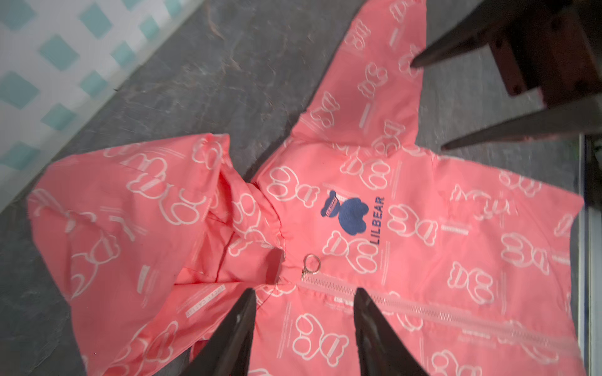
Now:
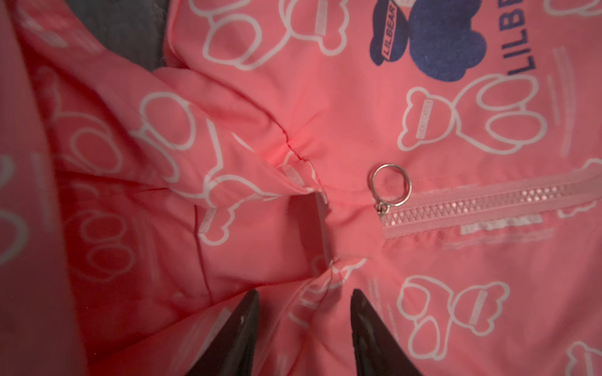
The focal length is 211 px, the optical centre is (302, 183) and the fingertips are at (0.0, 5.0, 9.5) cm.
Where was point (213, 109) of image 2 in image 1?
[262, 206]
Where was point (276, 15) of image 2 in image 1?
[293, 188]
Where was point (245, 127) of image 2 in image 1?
[269, 217]
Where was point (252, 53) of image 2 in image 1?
[282, 196]
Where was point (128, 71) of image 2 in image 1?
[240, 182]
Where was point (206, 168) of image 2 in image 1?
[251, 224]
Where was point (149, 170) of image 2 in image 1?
[225, 214]
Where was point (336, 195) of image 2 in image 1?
[289, 256]
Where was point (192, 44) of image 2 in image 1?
[264, 183]
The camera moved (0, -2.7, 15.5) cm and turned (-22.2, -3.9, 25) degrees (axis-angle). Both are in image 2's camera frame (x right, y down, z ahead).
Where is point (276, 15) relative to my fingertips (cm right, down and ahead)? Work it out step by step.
Same point in image 1: (293, 188)
Lens distortion: small, but non-square pixels can throw off triangulation
Depth by eye ≈ 9.0 cm
Right of the camera ≈ -1.1 cm
Down from the camera ≈ -6.8 cm
From the fingertips = (right, down, depth) - fingertips = (-1.1, -6.8, 9.0) - (0.0, 5.0, 9.5) = (-1.1, -11.8, -0.5) cm
Between the fingers? no
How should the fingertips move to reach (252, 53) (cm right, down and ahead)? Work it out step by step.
Same point in image 1: (282, 196)
Lens distortion: small, but non-square pixels can throw off triangulation
Depth by eye ≈ 9.1 cm
Right of the camera ≈ -2.2 cm
Down from the camera ≈ -5.3 cm
From the fingertips = (right, down, depth) - fingertips = (-2.2, -5.3, 9.1) - (0.0, 5.0, 9.5) = (-2.2, -10.3, -0.4) cm
Between the fingers? no
